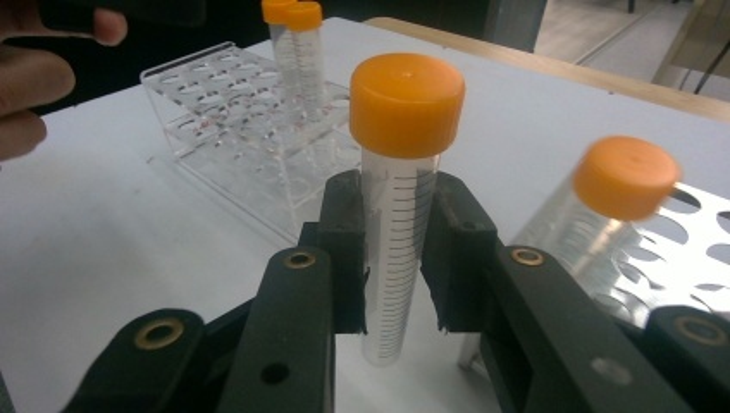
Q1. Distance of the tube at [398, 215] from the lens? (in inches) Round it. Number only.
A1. 3

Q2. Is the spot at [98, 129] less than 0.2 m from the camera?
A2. no

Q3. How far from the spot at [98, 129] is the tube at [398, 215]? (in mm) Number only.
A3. 377

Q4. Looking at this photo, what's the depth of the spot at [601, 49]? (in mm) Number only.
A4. 2221

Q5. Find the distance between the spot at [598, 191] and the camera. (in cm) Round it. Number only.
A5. 9

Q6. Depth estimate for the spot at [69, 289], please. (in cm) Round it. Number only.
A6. 22

